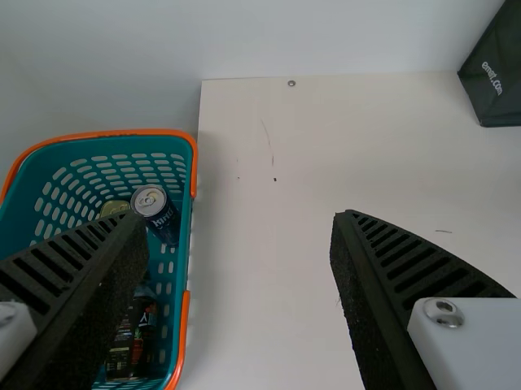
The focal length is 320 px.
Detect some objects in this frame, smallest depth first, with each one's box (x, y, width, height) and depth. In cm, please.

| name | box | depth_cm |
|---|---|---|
| dark blue can | [130, 184, 51, 63] | 47.9 |
| teal plastic basket | [0, 129, 197, 261] | 52.8 |
| gold can | [99, 200, 31, 18] | 59.8 |

